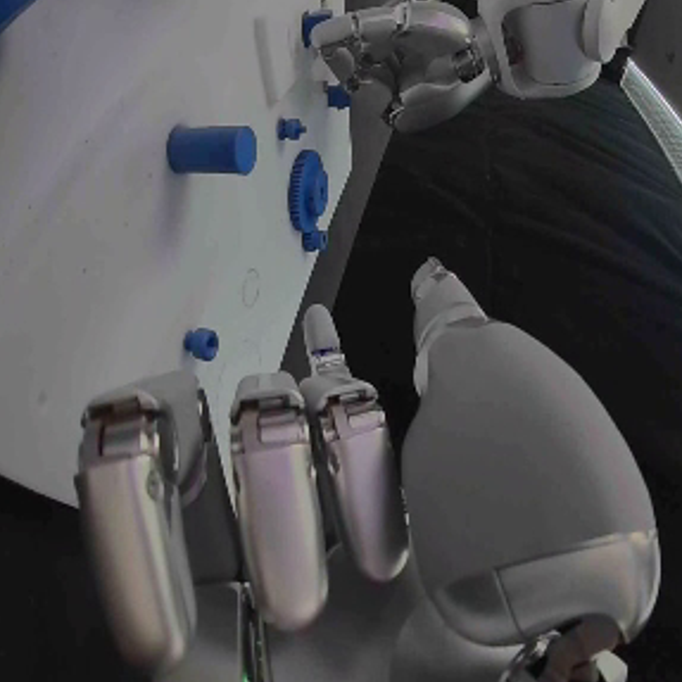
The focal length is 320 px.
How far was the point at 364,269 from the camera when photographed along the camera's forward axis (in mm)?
895

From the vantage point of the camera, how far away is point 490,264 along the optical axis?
2.795 ft

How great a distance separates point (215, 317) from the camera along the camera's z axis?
0.615ft

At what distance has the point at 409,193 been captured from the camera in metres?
1.01

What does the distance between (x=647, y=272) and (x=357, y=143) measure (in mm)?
1154

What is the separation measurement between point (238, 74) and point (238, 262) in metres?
0.09

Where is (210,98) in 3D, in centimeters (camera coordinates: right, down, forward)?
(-7.2, -9.8, 14.5)

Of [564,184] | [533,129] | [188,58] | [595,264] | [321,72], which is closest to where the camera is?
[188,58]

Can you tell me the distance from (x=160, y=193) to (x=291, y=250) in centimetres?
17.4

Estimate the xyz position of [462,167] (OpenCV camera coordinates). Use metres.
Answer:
(0.430, -0.524, 1.062)

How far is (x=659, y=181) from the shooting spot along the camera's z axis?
43.32 inches

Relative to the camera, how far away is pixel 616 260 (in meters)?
0.83

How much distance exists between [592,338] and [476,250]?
410 millimetres

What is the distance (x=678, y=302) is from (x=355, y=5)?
1310 mm

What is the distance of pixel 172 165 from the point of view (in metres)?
0.13

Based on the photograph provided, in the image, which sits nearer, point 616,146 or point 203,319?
point 203,319

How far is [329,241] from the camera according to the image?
40.4 centimetres

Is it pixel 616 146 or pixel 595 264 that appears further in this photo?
pixel 616 146

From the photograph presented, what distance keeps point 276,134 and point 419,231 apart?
77.3 cm

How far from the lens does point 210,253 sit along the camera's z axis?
17.2 centimetres

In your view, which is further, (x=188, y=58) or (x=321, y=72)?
(x=321, y=72)

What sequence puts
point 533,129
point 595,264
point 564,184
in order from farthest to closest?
point 533,129
point 564,184
point 595,264

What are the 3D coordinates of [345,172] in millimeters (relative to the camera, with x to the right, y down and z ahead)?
(1, -179, 408)
